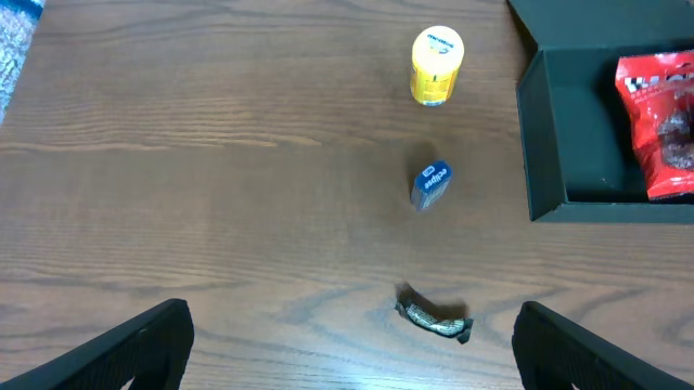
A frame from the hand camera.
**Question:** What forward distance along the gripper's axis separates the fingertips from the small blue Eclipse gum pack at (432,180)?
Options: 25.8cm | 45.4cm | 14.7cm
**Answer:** 25.8cm

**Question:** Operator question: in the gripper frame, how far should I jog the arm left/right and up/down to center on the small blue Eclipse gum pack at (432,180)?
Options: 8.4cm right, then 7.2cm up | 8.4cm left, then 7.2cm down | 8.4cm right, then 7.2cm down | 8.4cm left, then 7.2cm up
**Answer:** 8.4cm right, then 7.2cm down

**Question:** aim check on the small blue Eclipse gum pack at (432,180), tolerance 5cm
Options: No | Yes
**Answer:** No

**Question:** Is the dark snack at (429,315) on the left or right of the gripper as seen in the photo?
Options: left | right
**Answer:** right

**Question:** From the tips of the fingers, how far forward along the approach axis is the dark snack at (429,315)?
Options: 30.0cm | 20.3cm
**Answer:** 20.3cm

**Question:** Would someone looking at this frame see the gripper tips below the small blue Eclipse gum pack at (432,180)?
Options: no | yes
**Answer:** yes

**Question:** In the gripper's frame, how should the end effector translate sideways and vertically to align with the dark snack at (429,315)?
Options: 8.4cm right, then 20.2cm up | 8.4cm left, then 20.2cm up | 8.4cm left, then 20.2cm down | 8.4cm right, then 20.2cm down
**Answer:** 8.4cm right, then 20.2cm down

